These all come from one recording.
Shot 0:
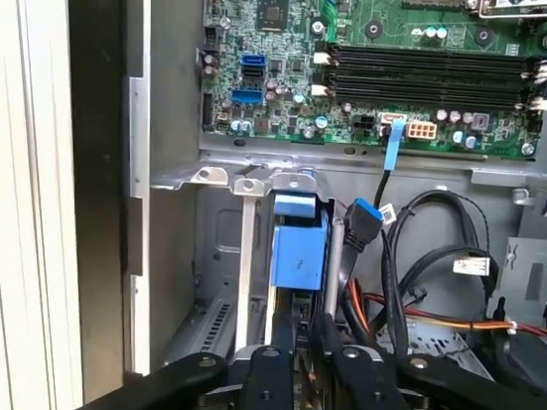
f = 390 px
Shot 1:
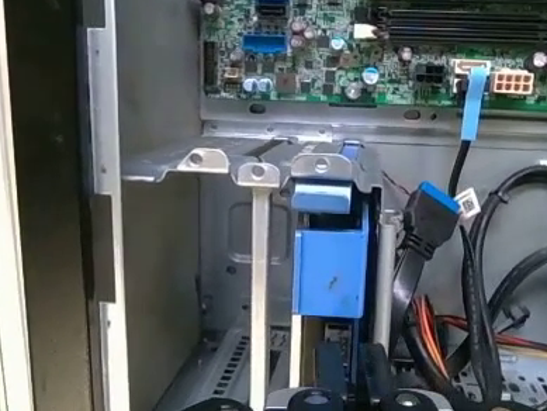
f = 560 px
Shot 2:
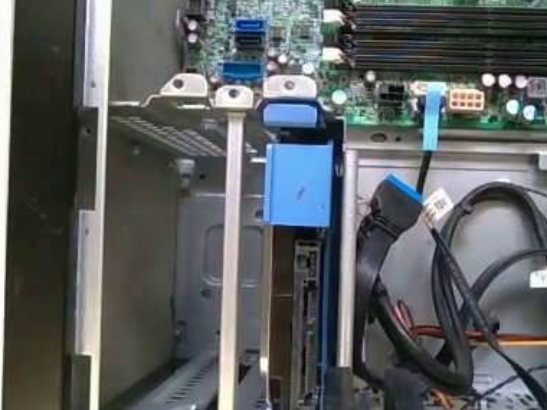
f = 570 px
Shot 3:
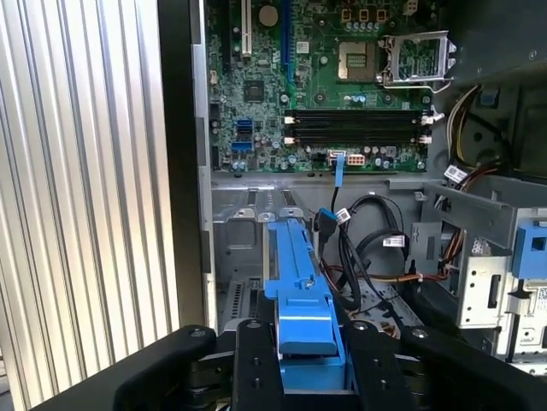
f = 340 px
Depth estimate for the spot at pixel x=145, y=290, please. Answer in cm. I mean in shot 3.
42.0 centimeters
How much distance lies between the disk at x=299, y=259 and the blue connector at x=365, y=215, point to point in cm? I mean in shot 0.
10.0 centimeters
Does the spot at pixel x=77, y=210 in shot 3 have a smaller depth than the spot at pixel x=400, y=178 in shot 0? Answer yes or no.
no
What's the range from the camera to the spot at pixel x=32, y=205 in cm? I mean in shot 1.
15.9 centimeters
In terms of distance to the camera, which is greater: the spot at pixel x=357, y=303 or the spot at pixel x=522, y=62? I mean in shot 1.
the spot at pixel x=522, y=62
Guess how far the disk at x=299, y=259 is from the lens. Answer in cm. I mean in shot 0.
16.5 centimeters
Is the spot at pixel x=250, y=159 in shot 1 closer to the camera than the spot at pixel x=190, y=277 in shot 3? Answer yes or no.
yes
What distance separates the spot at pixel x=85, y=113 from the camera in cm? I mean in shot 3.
37.6 centimeters
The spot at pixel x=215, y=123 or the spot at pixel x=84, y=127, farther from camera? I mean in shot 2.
the spot at pixel x=215, y=123
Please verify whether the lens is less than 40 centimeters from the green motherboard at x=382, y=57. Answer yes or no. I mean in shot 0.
yes
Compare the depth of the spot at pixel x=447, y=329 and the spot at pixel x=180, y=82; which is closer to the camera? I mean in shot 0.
the spot at pixel x=180, y=82
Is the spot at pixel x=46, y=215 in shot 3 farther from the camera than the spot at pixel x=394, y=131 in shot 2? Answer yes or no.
yes
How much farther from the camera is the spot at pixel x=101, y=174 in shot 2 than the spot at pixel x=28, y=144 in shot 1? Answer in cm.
2.9 centimeters
